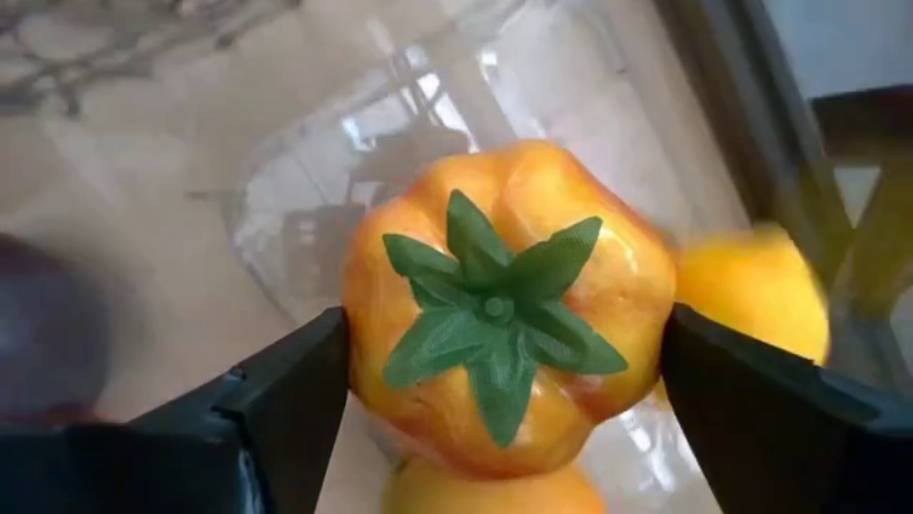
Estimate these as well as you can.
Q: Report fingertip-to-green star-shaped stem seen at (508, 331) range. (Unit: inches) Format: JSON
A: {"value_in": 0.6}
